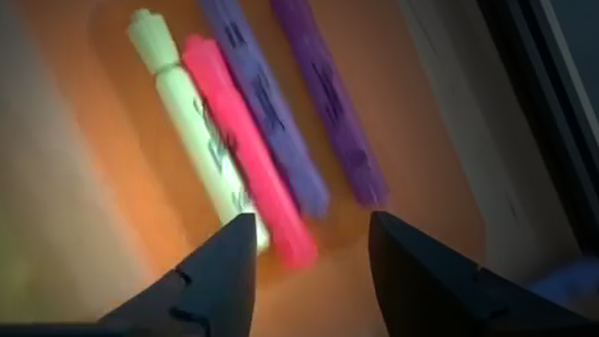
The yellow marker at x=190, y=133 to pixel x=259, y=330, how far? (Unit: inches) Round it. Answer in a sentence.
The estimated distance from pixel x=259, y=330 to the yellow marker at x=190, y=133 is 4 inches.
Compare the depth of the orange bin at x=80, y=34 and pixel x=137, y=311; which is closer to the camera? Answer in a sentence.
Looking at the orange bin at x=80, y=34 and pixel x=137, y=311, the camera sits closer to pixel x=137, y=311.
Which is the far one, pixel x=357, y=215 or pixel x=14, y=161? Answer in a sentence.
Of pixel x=357, y=215 and pixel x=14, y=161, the one with the larger depth is pixel x=357, y=215.
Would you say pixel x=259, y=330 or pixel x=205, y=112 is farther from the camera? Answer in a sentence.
Given pixel x=259, y=330 and pixel x=205, y=112, the farther one from the lens is pixel x=259, y=330.
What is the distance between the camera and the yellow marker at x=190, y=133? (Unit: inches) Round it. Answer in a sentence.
In this image, the depth of the yellow marker at x=190, y=133 is roughly 8 inches.
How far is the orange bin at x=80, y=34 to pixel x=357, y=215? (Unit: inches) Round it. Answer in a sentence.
The estimated distance from pixel x=357, y=215 to the orange bin at x=80, y=34 is 6 inches.
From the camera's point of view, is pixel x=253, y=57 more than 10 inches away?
nope
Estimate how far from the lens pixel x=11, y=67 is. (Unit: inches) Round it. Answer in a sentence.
The distance between the lens and pixel x=11, y=67 is 8 inches.
